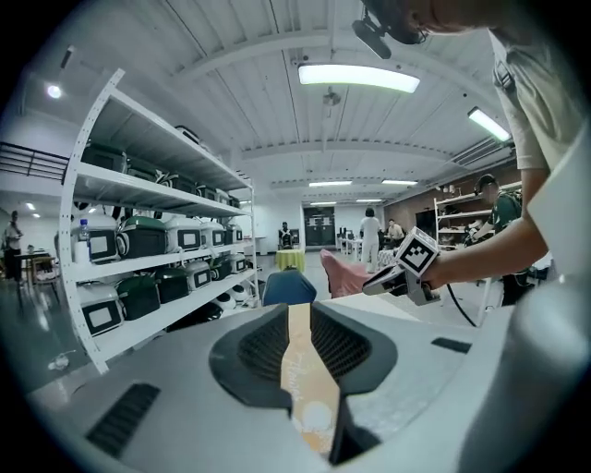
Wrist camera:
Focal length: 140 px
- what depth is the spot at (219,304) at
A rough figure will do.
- Around 136cm.
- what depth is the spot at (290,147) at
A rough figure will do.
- Around 249cm.
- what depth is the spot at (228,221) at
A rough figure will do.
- Around 212cm.
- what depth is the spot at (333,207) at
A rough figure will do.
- Around 541cm.
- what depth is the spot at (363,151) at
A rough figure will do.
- Around 240cm.
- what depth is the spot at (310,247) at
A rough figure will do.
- Around 552cm.
